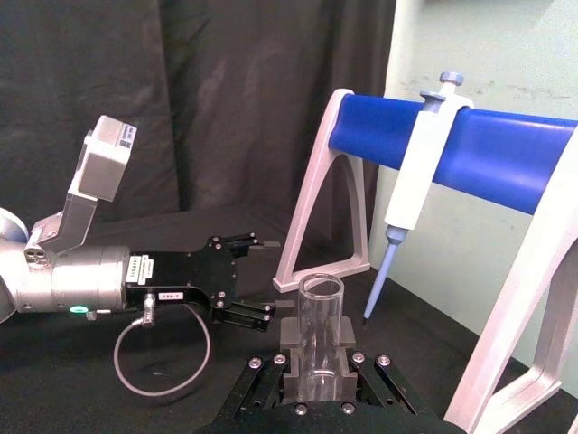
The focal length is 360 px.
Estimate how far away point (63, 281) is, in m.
0.283
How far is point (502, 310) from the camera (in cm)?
25.6
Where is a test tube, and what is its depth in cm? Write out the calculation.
Location: (320, 303)
Opposite edges: (300, 337), (339, 337)
Apparent size = 339 - 300 = 39 px
True size ≈ 1.6 cm
Depth = focal length * true size / apparent size = 360 * 1.6 / 39 = 14.8 cm
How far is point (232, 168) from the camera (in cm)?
77.5
